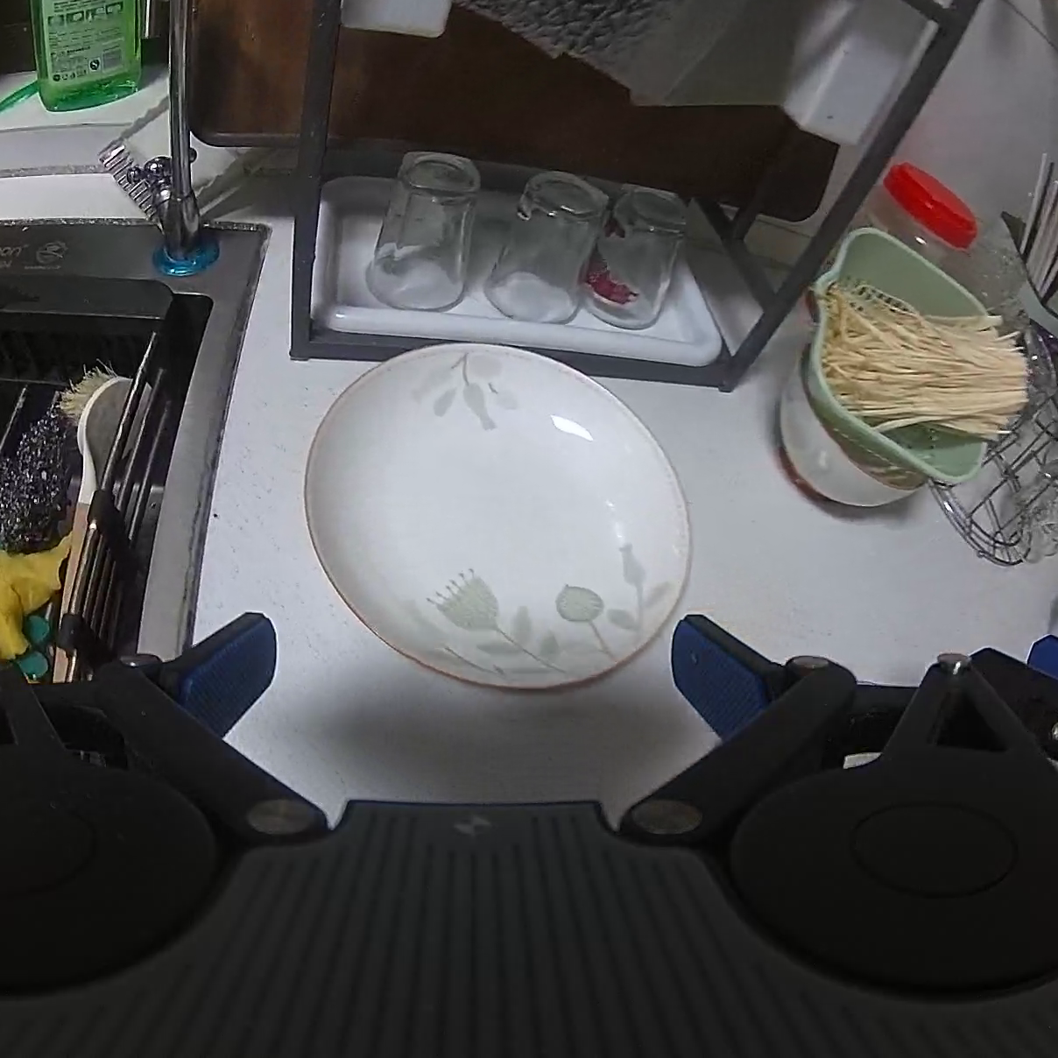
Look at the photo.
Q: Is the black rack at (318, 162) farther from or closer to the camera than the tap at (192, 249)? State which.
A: closer
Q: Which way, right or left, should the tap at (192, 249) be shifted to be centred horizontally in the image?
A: right
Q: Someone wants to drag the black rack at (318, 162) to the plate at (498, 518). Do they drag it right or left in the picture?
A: right
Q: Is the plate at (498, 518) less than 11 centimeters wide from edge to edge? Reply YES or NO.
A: NO
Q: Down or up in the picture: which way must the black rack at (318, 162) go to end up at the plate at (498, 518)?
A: down
